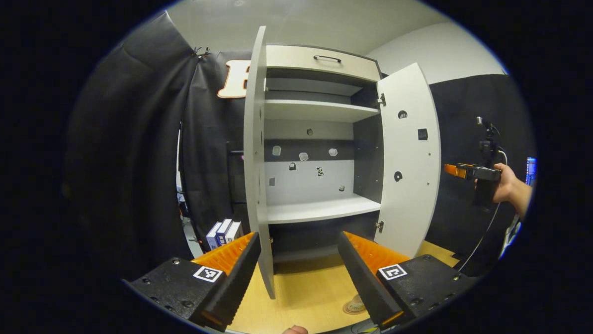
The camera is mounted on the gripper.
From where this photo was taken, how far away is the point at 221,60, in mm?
about 659 millimeters
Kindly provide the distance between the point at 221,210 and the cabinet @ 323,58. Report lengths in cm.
about 95.2 centimeters
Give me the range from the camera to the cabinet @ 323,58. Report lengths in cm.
about 48.1 centimeters
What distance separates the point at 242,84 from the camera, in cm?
about 70.3 centimeters
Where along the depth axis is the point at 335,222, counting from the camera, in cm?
about 78.3 centimeters
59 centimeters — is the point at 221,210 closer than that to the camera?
no
